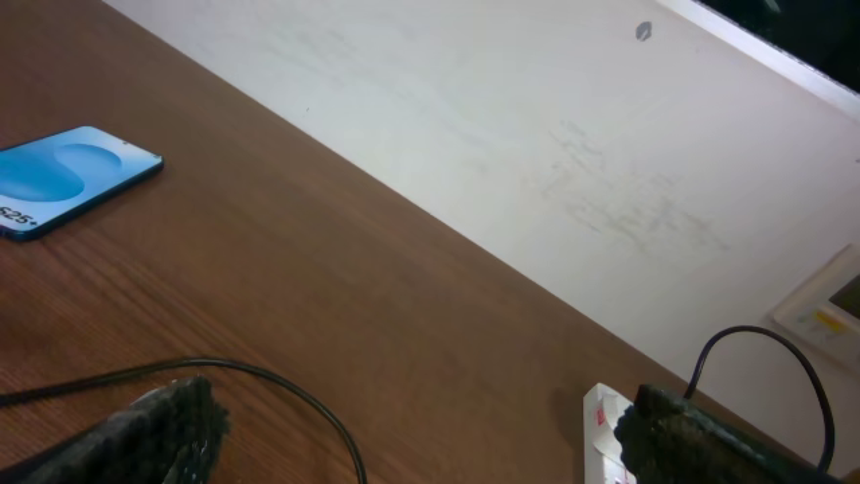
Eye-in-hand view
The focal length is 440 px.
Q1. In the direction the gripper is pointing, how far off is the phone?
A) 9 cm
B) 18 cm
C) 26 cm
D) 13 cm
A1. C) 26 cm

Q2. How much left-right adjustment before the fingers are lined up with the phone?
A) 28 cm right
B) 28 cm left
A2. B) 28 cm left

